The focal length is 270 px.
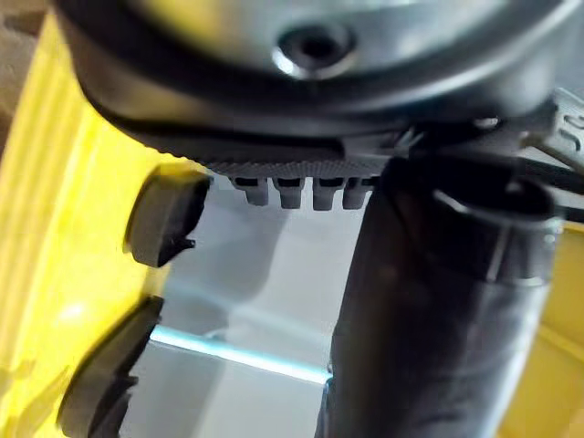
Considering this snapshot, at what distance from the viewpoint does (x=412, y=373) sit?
6.1cm

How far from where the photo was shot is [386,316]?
0.063m

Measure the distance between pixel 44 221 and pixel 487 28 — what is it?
0.902ft

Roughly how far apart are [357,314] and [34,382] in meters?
0.343

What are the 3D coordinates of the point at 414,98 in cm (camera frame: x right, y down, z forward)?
(2.0, -2.4, 4.9)

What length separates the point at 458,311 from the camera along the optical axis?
54mm

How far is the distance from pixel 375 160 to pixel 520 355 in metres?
0.052

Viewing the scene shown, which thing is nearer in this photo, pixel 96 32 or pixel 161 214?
pixel 96 32

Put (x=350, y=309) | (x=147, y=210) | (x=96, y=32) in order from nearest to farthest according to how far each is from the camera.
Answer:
(x=96, y=32) → (x=350, y=309) → (x=147, y=210)

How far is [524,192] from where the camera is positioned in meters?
0.051

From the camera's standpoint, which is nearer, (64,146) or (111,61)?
(111,61)

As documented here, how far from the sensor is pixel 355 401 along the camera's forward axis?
0.074m

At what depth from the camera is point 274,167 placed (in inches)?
2.83

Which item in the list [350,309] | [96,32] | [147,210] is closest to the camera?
[96,32]

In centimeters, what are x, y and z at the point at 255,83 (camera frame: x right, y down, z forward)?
(-0.9, -2.7, 5.0)

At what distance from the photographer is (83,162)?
0.662 ft

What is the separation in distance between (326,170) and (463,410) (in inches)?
2.53

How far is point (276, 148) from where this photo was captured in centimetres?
6.2

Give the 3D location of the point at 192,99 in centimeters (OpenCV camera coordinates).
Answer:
(-2.1, -2.5, 5.2)

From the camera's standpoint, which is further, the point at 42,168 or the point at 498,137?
the point at 42,168

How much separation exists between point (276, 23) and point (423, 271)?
0.170 feet

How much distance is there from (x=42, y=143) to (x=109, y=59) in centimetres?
20.7

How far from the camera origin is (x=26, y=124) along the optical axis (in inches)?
7.39
